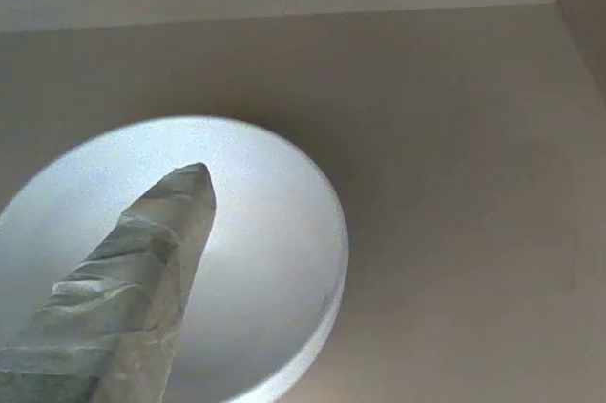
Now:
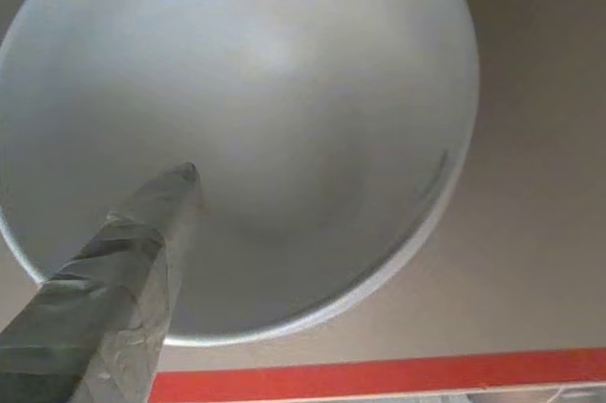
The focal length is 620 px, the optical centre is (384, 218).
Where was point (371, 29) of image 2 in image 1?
[275, 221]
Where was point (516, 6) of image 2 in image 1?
[379, 210]
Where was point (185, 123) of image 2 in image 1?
hidden
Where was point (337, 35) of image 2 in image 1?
[248, 226]
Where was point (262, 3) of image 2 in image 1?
hidden
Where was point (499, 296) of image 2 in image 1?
out of view
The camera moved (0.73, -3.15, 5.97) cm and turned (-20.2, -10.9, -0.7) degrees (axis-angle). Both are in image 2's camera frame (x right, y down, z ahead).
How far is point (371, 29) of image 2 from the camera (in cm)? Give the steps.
Match in image 1: (275, 221)
Lens distortion: small
With the camera's turn undone = (275, 221) rotated by (20.2, 10.9, 0.7) degrees = (394, -6)
Shift in y = -6 − 29 = -35 px
Pixels from centre = -6 − 218 = -224 px
Depth = (focal length × move down − pixels from centre × move ahead) / shift = (620 × (-3.15) − (-224) × 5.97) / (-35) = (-1953 − (-1337.28)) / (-35) = -615.72 / (-35) = 17.6 cm
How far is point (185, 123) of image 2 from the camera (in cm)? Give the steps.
Match in image 1: hidden, so can't triangulate
Depth ≈ 18.8 cm
